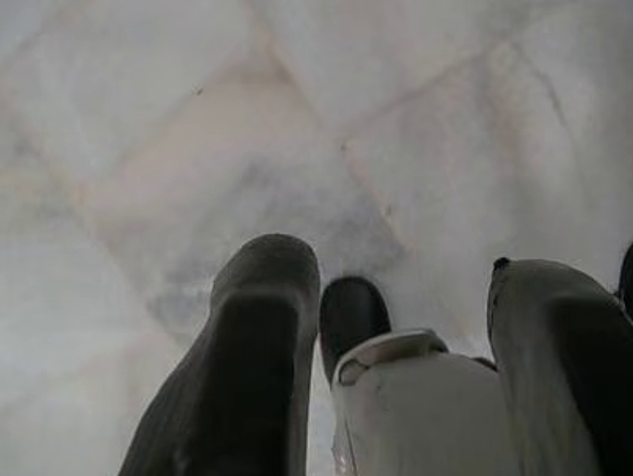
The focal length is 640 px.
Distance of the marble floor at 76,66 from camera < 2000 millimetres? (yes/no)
Yes

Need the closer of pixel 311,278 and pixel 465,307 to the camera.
Pixel 311,278

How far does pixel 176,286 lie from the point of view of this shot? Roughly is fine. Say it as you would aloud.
Six hundred sixty millimetres

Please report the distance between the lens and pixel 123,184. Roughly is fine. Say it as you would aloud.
Six hundred fifty-five millimetres

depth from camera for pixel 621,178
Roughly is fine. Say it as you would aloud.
Six hundred twenty-five millimetres

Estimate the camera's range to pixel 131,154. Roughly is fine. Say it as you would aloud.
Six hundred fifty-two millimetres

